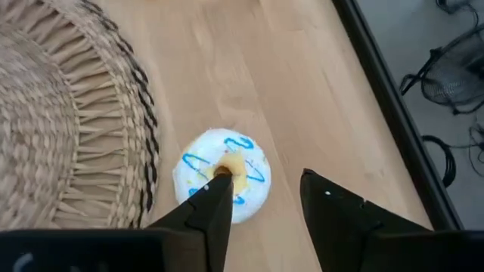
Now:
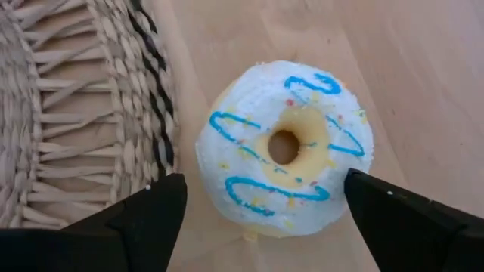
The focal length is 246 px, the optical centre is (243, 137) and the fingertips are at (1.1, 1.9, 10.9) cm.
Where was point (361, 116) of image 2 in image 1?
[264, 161]
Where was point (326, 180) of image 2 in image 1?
[244, 194]
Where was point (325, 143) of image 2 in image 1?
[244, 174]
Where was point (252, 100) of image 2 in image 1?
[206, 148]
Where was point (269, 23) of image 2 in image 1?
[220, 105]
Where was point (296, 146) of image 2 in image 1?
[230, 175]
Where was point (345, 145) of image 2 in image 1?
[254, 176]
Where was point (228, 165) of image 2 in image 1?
[191, 181]
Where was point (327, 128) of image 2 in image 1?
[245, 166]
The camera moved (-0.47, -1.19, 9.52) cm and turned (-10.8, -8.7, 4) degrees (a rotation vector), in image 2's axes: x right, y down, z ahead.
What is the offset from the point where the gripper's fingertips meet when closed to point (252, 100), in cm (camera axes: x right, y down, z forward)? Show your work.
In image 1: (206, 148)
Lens distortion: small
Corrected for the turn = (206, 148) rotated by (10.8, 8.7, -4) degrees = (243, 103)
Parallax in x = 243 − 252 = -9 px, too small to triangulate
Depth by eye ≈ 10.3 cm
Right of the camera = (x − centre x) × depth ÷ focal length = (252 − 243) × 10.3 ÷ 246 = 0.4 cm
Down from the camera = (y − centre y) × depth ÷ focal length = (100 − 137) × 10.3 ÷ 246 = -1.5 cm
Offset = (right, down, depth) − fingertips = (0.4, -1.5, 10.3) − (1.1, 1.9, 10.9) = (-0.7, -3.4, -0.6) cm
Would the fingertips close on that exact spot? no
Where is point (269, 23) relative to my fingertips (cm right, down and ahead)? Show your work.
In image 1: (220, 105)
Lens distortion: small
Corrected for the turn = (220, 105) rotated by (10.8, 8.7, -4) degrees = (253, 57)
Parallax in y = 57 − 23 = 34 px
Pixels from centre = 57 − 137 = -80 px
Depth = (focal length × move down − pixels from centre × move ahead) ÷ parallax = (246 × (-1.19) − (-80) × 9.52) ÷ 34 = (-292.74 − (-761.6)) ÷ 34 = 468.86 ÷ 34 = 13.8 cm
Right of the camera = (x − centre x) × depth ÷ focal length = (269 − 243) × 13.8 ÷ 246 = 1.5 cm
Down from the camera = (y − centre y) × depth ÷ focal length = (23 − 137) × 13.8 ÷ 246 = -6.4 cm
Offset = (right, down, depth) − fingertips = (1.5, -6.4, 13.8) − (1.1, 1.9, 10.9) = (0.4, -8.3, 2.9) cm
Would the fingertips close on that exact spot? no
